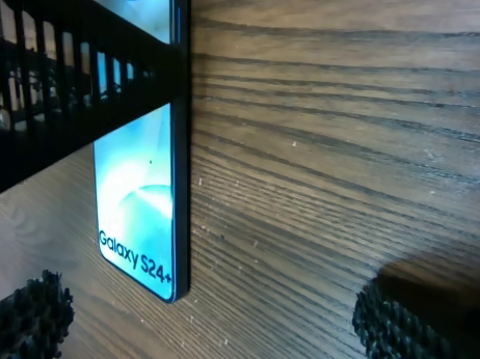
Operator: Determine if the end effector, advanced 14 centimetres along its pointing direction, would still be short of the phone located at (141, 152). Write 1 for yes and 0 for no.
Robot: 0
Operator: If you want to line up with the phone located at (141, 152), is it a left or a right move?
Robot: Left.
